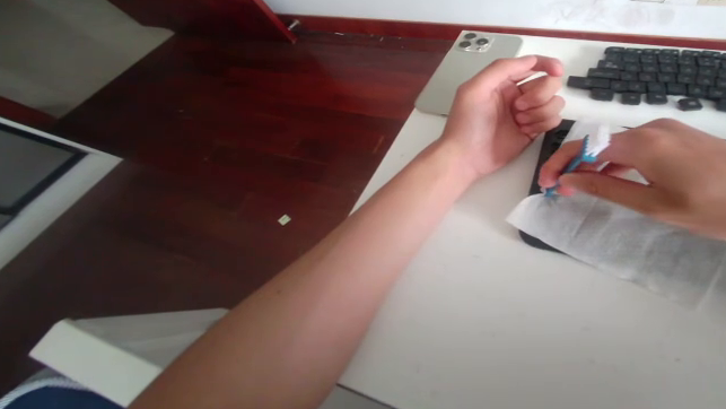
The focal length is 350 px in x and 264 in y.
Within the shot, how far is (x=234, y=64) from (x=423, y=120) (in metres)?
1.791

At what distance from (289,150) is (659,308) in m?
1.345

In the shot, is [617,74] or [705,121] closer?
[705,121]

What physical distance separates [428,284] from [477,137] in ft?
0.486

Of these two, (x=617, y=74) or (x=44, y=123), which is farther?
(x=44, y=123)

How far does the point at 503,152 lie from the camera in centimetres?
26.9

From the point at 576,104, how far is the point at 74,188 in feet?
6.128

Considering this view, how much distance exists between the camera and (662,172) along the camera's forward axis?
0.151 meters

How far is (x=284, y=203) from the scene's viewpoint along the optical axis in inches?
52.70

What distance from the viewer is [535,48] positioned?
0.324 metres

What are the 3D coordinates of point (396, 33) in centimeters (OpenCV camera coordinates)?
(11.9, -96.4, 135.9)

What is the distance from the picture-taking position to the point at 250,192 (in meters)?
1.426

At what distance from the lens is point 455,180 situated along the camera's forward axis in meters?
0.273

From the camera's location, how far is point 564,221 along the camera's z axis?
0.249 metres

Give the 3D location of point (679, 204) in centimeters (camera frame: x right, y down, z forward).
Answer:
(15.9, 0.5, 15.2)

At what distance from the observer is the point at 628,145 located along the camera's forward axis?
16.1cm

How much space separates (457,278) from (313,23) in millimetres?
1742

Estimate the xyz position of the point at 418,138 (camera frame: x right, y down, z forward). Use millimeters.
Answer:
(53, -84, 341)

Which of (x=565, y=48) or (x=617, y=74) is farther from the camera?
(x=565, y=48)

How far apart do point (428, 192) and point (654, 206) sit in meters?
0.148

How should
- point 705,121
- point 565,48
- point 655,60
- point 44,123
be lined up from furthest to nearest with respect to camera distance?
point 44,123, point 565,48, point 655,60, point 705,121

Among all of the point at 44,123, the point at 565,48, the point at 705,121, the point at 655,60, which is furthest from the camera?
the point at 44,123

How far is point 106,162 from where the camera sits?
1.716 meters
